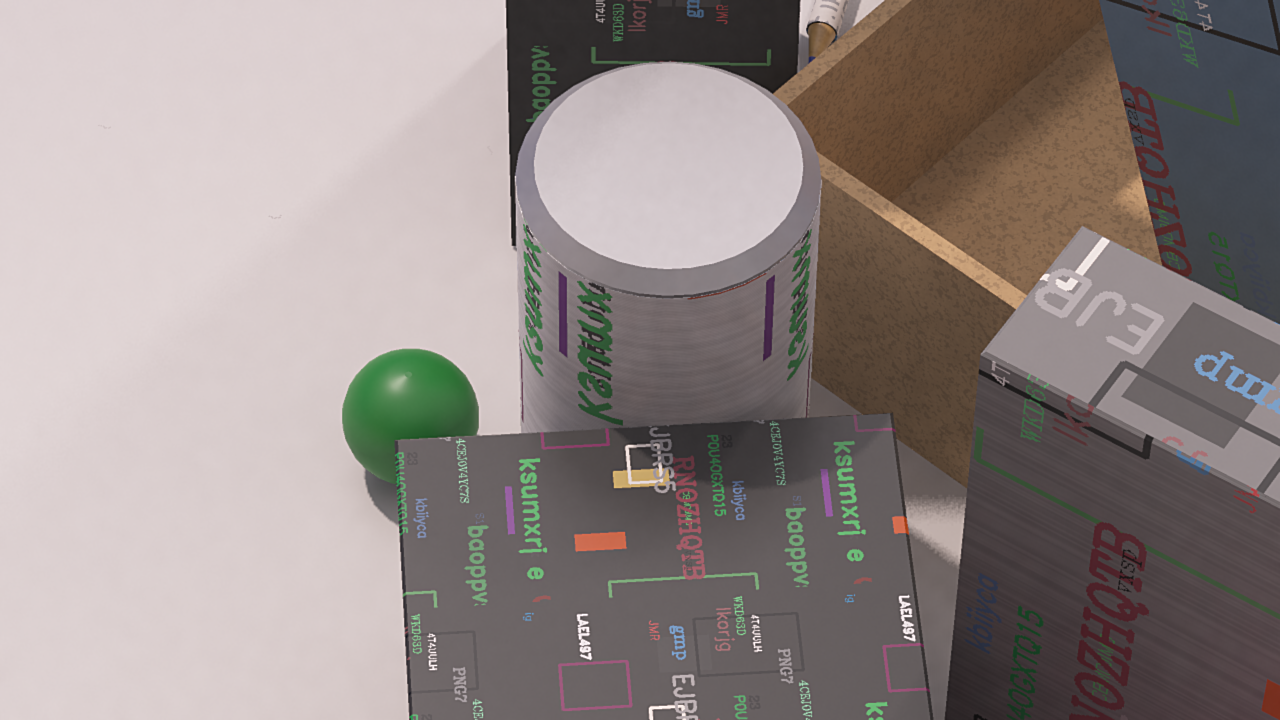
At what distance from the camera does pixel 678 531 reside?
3.444ft

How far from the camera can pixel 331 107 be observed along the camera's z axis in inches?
48.08

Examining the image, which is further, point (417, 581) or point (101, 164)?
point (101, 164)

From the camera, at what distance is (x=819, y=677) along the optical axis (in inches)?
40.42

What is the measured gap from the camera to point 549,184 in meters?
1.047

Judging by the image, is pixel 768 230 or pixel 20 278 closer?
pixel 768 230

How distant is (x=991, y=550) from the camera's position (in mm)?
1011

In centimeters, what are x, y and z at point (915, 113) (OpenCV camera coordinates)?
(6.7, -6.0, 118.1)

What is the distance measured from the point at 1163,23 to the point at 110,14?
0.989 feet

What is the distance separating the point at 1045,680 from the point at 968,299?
10.5cm

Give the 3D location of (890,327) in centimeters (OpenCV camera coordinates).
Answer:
(5.8, -0.8, 112.9)

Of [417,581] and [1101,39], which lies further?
[1101,39]

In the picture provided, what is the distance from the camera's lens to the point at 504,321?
1.180 m

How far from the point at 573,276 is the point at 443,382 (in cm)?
9.8

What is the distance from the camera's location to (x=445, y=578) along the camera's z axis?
3.418ft

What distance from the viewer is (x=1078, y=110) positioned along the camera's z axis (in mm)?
1218

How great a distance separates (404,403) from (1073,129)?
0.197 m
